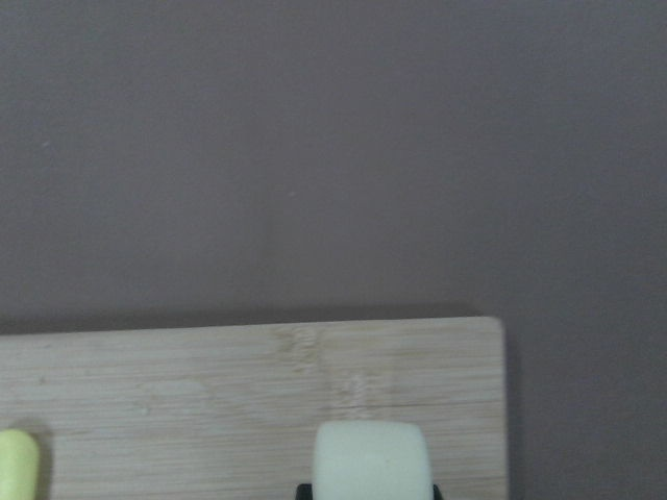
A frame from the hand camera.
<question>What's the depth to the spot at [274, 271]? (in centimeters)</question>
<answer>22.0 cm</answer>
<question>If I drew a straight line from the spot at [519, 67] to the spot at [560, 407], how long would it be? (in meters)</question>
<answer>0.158 m</answer>
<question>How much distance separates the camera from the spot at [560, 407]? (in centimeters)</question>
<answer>21.8 cm</answer>
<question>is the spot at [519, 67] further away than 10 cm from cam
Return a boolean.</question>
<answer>true</answer>
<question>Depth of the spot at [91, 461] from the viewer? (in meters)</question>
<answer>0.195 m</answer>
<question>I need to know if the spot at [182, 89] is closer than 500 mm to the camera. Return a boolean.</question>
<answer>true</answer>
